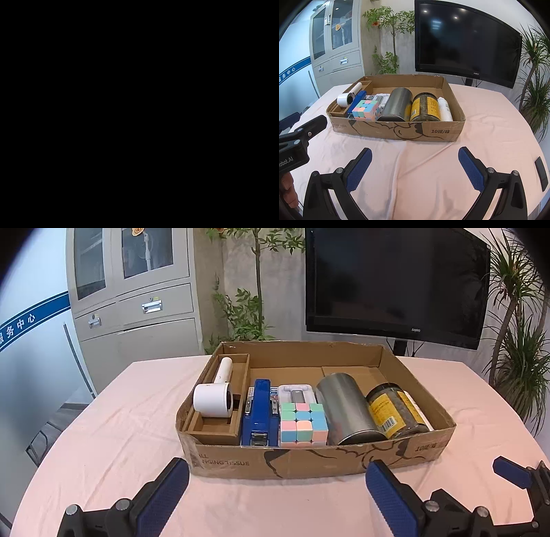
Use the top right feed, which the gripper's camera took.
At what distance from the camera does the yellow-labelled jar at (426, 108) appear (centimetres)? 31.1 cm.
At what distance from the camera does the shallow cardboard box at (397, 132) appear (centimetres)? 29.4 cm.
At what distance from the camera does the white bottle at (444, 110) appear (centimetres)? 34.6 cm.
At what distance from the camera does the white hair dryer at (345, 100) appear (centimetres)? 32.5 cm.
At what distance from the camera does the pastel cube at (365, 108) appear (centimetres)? 29.1 cm.
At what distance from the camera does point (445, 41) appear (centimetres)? 68.7 cm.
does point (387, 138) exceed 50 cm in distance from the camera No.
